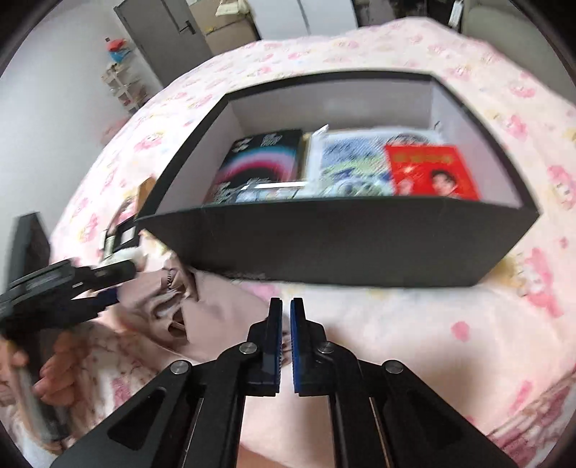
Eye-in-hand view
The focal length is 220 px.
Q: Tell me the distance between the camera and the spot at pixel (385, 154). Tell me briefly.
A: 7.9 in, roughly.
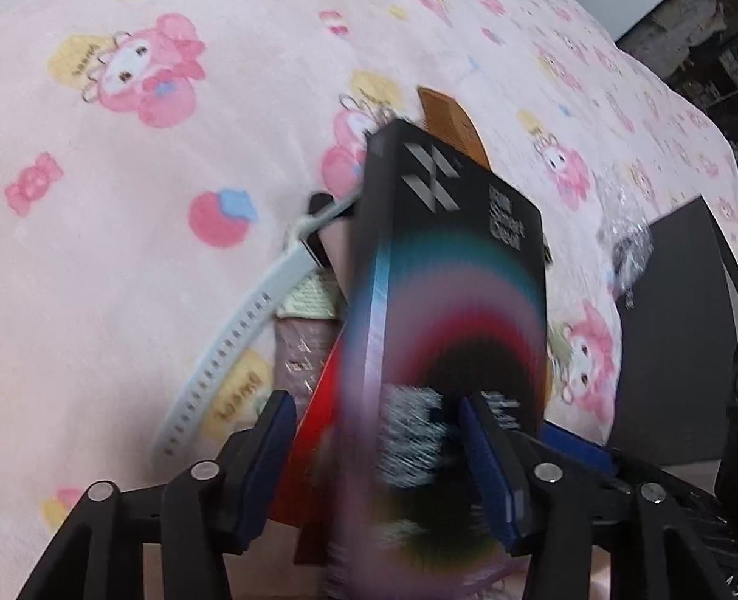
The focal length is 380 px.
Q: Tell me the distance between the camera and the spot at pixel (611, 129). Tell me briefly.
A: 15.6 in, roughly.
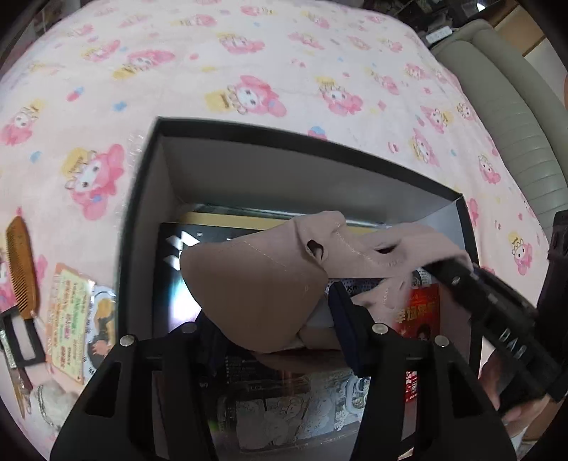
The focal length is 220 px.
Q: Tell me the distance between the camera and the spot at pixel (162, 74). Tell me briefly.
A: 8.3 in, roughly.
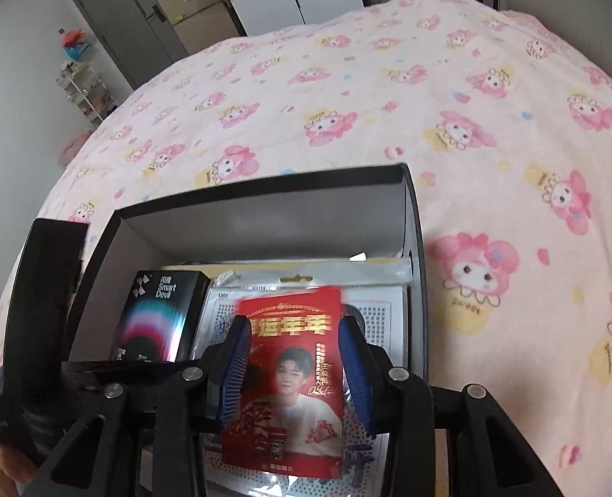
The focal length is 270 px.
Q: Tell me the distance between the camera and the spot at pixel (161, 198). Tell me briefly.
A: 9.0 in, roughly.
